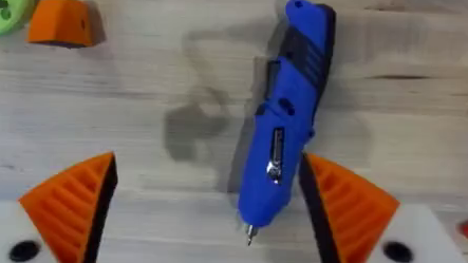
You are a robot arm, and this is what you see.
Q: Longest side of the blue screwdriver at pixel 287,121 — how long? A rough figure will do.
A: 20 centimetres.
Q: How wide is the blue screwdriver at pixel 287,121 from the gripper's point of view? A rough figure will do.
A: 5 centimetres.
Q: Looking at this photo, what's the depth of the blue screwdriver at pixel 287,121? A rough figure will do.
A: 33 centimetres.
